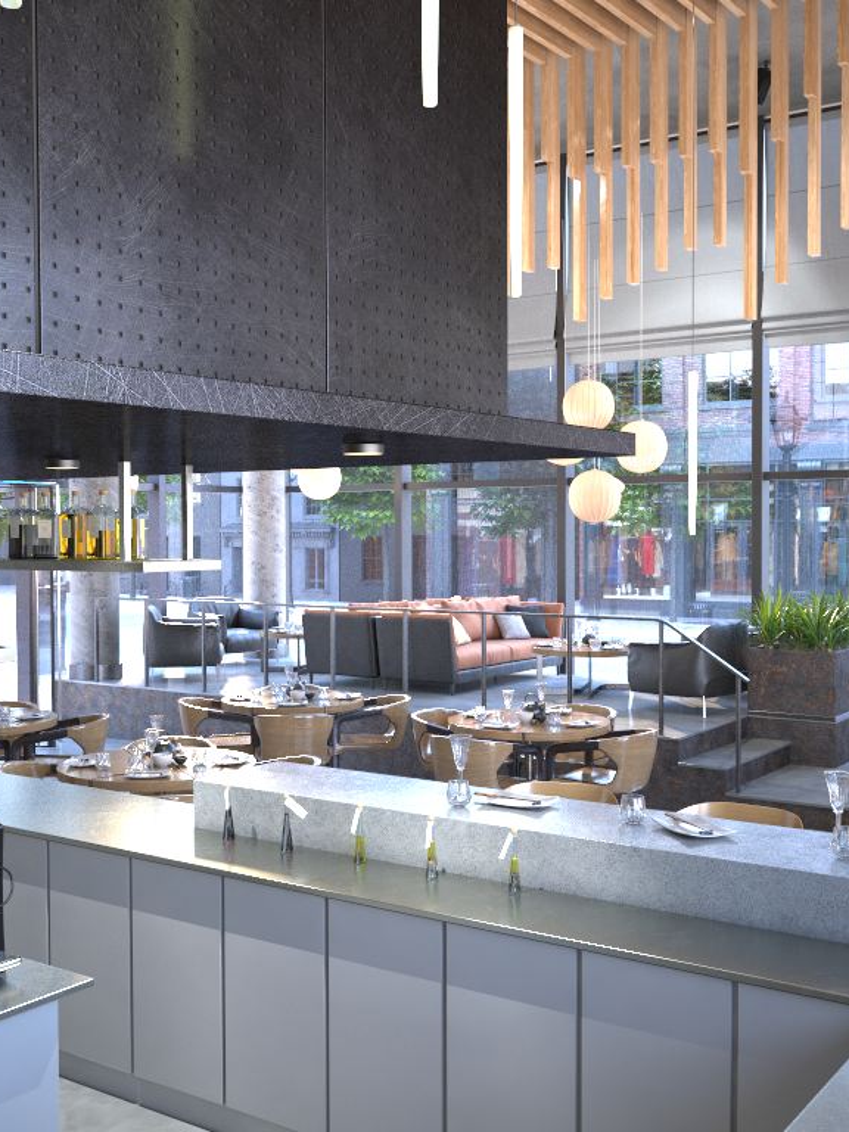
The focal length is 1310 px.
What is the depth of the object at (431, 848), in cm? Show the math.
Endpoints: (430, 817), (433, 879)
Physical size: about 20.3 cm
Size in pixels = sqrt((433 - 430)^2 + (879 - 817)^2) = 62 px
Distance = focal length * physical size / size in pixels = 1310 * 20.3 / 62 = 428.9 cm
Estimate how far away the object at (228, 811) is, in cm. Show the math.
Endpoints: (229, 785), (228, 842)
Physical size: about 20.6 cm
Size in pixels = sqrt((229 - 228)^2 + (842 - 785)^2) = 57 px
Distance = focal length * physical size / size in pixels = 1310 * 20.6 / 57 = 473.4 cm
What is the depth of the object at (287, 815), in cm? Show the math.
Endpoints: (288, 795), (284, 853)
Physical size: about 20.6 cm
Size in pixels = sqrt((288 - 284)^2 + (853 - 795)^2) = 58 px
Distance = focal length * physical size / size in pixels = 1310 * 20.6 / 58 = 465.3 cm
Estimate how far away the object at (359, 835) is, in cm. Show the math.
Endpoints: (357, 806), (360, 865)
Physical size: about 20.1 cm
Size in pixels = sqrt((360 - 357)^2 + (865 - 806)^2) = 59 px
Distance = focal length * physical size / size in pixels = 1310 * 20.1 / 59 = 446.3 cm
